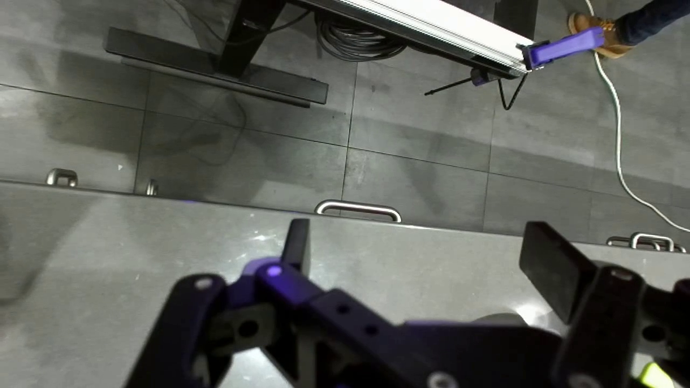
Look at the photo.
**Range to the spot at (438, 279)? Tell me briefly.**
In this image, the depth of the spot at (438, 279) is roughly 34.1 cm.

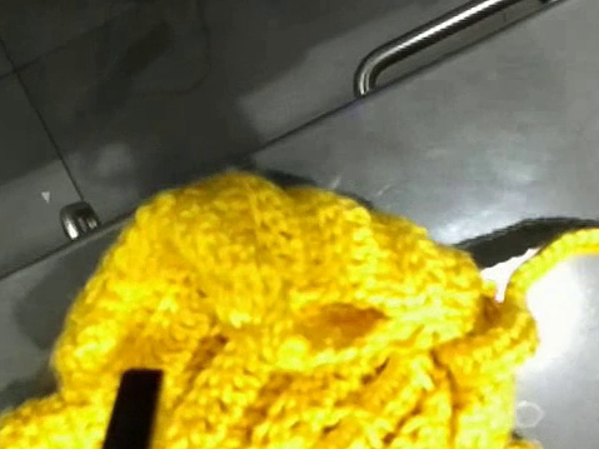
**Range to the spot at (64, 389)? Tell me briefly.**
In this image, the depth of the spot at (64, 389) is roughly 29.0 cm.

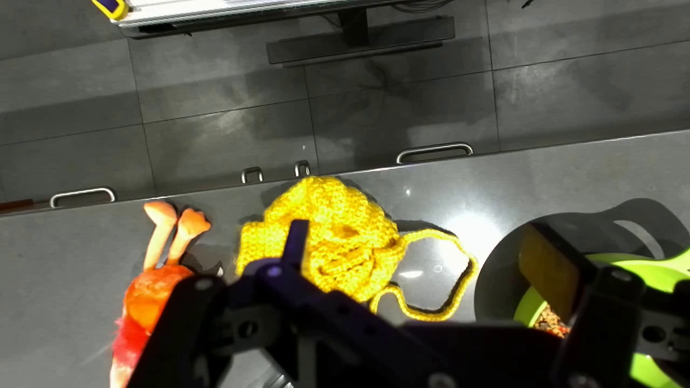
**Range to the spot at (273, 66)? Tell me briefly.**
In this image, the depth of the spot at (273, 66) is roughly 134.1 cm.

